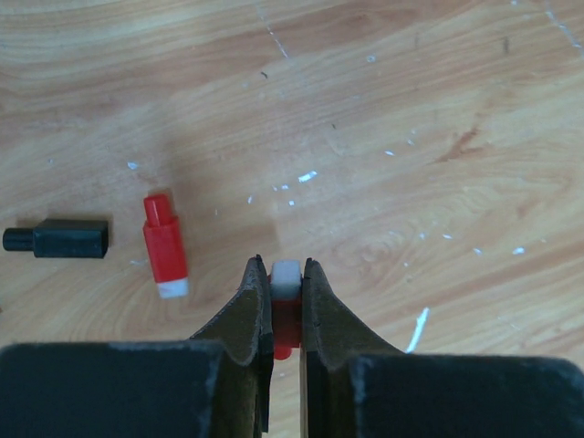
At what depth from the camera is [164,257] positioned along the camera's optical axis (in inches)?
6.00

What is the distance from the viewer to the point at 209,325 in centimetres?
8.6

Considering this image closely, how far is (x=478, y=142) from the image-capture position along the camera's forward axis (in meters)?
0.183

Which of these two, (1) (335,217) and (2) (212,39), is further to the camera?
(1) (335,217)

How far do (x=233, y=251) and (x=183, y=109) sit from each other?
61mm

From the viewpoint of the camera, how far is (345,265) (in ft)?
0.609

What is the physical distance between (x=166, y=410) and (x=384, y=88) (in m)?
0.159

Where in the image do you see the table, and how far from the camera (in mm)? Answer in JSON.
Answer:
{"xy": [447, 137], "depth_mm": 179}

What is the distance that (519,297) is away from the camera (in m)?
0.218

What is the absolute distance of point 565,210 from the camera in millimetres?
208

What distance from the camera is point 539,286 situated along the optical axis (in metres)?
0.219

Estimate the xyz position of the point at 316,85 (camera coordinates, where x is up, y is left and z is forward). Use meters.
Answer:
(0.054, -0.010, 0.159)

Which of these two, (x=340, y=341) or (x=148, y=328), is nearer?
(x=340, y=341)

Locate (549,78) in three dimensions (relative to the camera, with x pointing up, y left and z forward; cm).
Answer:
(6.6, -12.1, 18.3)

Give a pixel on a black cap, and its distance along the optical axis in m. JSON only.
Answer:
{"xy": [57, 239], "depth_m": 0.140}

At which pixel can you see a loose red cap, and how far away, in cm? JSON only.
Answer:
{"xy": [164, 246], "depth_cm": 15.2}

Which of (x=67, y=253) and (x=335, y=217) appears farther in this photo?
(x=335, y=217)

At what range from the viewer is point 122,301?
16.5cm

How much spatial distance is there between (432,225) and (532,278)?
76mm

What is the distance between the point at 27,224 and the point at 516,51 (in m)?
0.217
